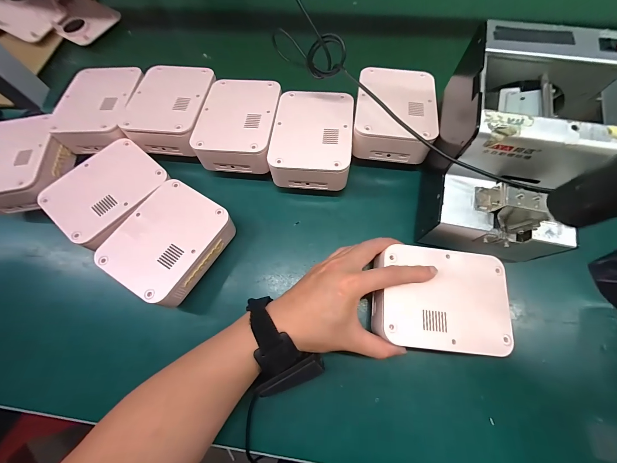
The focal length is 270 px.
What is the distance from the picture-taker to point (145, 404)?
24.9 centimetres

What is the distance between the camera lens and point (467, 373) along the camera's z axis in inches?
11.46

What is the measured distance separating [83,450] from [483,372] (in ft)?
1.29

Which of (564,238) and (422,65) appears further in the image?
(422,65)

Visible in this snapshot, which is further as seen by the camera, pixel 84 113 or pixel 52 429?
pixel 52 429

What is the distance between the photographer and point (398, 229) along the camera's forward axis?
0.35 m

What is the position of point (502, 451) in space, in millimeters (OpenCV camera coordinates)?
(190, 216, 268)

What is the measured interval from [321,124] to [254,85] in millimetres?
114

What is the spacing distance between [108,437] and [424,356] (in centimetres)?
31.1

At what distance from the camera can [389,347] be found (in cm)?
26.3

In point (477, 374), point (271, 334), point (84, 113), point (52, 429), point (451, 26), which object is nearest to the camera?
point (271, 334)

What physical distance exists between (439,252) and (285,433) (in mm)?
252

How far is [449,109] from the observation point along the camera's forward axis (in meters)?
0.32

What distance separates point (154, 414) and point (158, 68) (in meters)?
0.43

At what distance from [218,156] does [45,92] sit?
339 millimetres

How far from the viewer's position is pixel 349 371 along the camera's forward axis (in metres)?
0.30

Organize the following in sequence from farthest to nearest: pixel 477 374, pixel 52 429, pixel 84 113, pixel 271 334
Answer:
pixel 52 429, pixel 84 113, pixel 477 374, pixel 271 334

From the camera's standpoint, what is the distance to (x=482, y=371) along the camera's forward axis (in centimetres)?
29.6

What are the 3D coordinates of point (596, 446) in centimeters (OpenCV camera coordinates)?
(28.1, 20.9, 26.5)

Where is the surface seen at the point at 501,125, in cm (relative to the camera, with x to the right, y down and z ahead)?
(15.2, -8.3, 21.4)

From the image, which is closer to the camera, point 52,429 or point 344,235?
point 344,235

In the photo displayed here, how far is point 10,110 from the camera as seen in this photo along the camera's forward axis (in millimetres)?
437

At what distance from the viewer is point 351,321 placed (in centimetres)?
25.2
